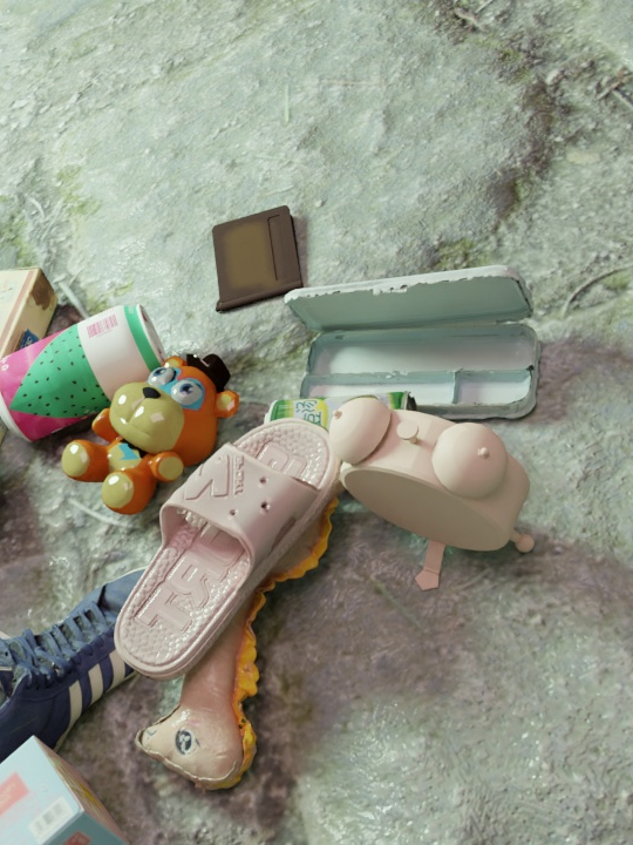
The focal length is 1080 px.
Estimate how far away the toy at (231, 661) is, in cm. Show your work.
Edges: (336, 503), (138, 748)
Actual size across the line of sight ≈ 24.8 cm
Apparent size = √((336 - 138)² + (748 - 503)²) = 315 px
Distance = focal length · actual size / apparent size = 1080 · 24.8 / 315 = 85.0 cm
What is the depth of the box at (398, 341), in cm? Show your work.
Edges: (302, 380), (541, 352)
Actual size across the line of sight ≈ 20.8 cm
Apparent size = √((541 - 302)² + (380 - 352)²) = 241 px
Distance = focal length · actual size / apparent size = 1080 · 20.8 / 241 = 93.2 cm
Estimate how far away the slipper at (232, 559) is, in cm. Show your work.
Edges: (314, 424), (123, 660)
Actual size across the line of sight ≈ 23.3 cm
Apparent size = √((314 - 123)² + (660 - 424)²) = 304 px
Distance = focal length · actual size / apparent size = 1080 · 23.3 / 304 = 82.8 cm
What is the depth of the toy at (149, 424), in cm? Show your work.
Edges: (76, 481), (223, 361)
Actual size across the line of sight ≈ 17.4 cm
Apparent size = √((223 - 76)² + (481 - 361)²) = 190 px
Distance = focal length · actual size / apparent size = 1080 · 17.4 / 190 = 98.9 cm
